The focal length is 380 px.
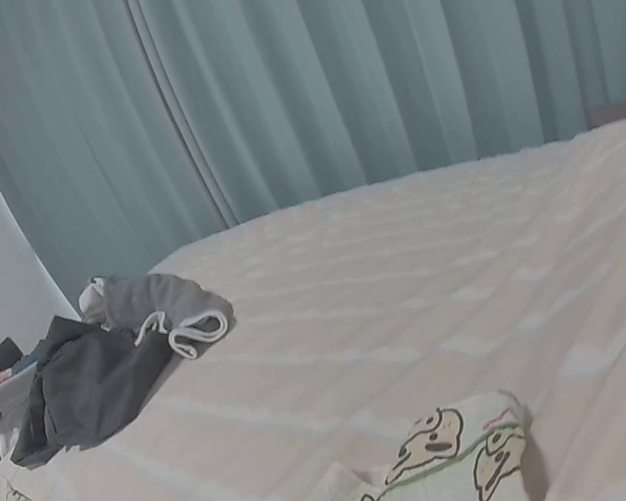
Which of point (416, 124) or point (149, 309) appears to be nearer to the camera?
point (149, 309)

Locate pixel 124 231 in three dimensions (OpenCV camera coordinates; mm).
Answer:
(-935, -129, 1981)

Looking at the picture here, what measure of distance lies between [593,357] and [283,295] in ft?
1.599

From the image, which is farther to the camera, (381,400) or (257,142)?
(257,142)

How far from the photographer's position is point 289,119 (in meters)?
1.431

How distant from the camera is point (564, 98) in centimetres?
104.6

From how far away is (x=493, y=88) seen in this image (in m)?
1.106

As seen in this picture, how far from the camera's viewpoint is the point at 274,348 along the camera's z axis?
0.434m

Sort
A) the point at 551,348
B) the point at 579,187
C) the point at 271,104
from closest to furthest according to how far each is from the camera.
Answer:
the point at 551,348, the point at 579,187, the point at 271,104

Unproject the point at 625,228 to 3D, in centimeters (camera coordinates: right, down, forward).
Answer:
(19.2, -2.8, 19.4)

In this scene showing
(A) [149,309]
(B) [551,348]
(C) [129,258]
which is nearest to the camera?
(B) [551,348]

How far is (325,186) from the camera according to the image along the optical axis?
147.4cm

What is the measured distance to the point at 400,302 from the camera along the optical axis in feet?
1.270

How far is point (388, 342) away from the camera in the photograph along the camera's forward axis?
0.325 metres

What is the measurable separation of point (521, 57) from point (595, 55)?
241 mm

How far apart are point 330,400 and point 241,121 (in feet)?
4.548

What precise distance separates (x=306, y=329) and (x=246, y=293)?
270 mm

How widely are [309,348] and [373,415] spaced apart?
155 mm

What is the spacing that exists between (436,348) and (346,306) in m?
0.176

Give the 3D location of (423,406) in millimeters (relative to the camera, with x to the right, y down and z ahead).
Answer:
(68, 99, 225)

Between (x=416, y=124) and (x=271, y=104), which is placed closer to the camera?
(x=416, y=124)

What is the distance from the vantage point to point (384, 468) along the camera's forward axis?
0.632 feet

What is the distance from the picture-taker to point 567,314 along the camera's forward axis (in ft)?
0.601
